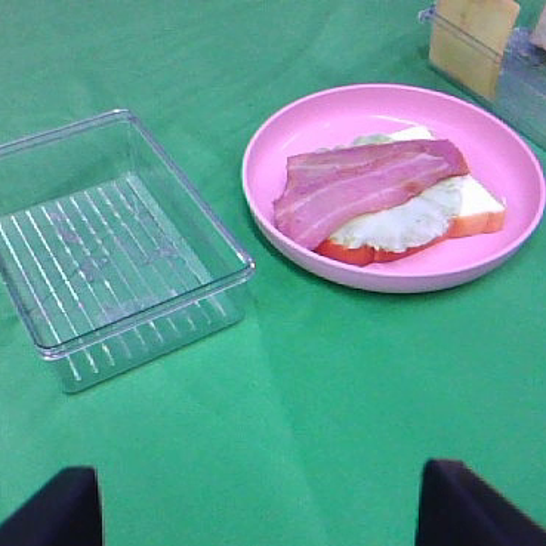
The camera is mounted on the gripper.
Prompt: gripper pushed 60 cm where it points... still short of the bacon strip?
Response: nope

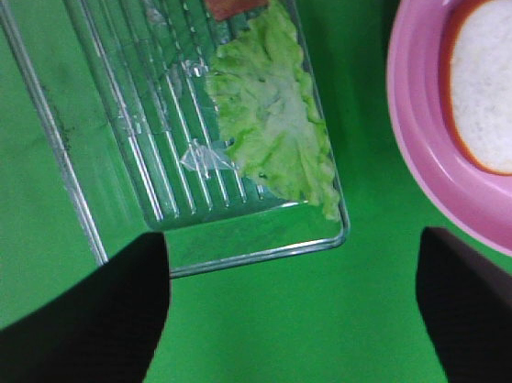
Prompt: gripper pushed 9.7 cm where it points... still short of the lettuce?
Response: yep

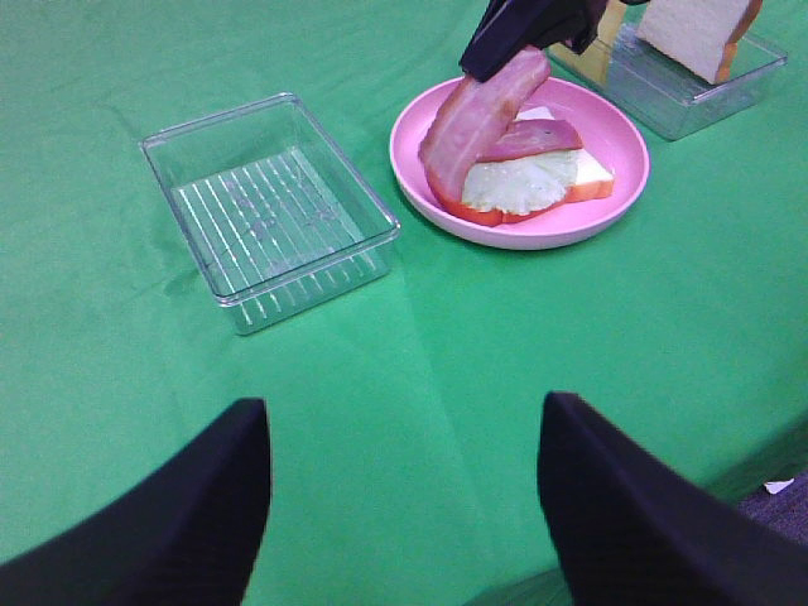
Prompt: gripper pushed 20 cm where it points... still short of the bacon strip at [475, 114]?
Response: yep

